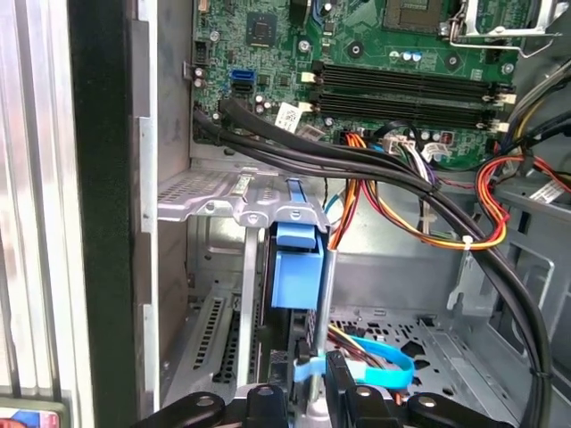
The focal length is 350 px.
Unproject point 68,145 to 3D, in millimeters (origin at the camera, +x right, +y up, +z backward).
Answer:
(-80, 26, -129)

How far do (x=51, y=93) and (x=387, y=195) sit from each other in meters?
0.26

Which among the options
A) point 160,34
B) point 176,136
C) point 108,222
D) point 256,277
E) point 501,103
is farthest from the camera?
point 501,103

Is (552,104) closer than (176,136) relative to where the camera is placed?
No

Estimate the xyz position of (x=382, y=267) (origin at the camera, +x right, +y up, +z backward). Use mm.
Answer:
(91, -47, -332)

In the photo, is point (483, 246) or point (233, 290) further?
point (233, 290)

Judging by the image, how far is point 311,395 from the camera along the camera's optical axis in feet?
0.62

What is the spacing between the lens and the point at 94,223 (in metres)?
0.13

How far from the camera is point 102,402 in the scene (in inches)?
6.08

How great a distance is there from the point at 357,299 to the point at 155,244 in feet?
0.79

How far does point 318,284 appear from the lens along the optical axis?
172 mm

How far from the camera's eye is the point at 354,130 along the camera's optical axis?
10.86 inches

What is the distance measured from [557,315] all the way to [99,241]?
0.842 ft

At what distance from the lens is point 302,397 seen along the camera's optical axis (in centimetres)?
18.8

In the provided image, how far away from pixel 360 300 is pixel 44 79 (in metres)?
0.30

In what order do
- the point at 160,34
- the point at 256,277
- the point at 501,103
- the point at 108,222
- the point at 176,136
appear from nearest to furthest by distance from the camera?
1. the point at 108,222
2. the point at 256,277
3. the point at 160,34
4. the point at 176,136
5. the point at 501,103

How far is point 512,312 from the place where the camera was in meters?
0.21

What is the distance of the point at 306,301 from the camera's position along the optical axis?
0.536 feet

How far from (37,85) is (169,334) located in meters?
0.18

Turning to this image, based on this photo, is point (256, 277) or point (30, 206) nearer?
point (30, 206)

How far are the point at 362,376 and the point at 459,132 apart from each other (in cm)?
21.5

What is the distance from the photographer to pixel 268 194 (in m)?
0.19

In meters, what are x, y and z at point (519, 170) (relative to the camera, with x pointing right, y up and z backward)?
(0.170, 0.034, -0.254)
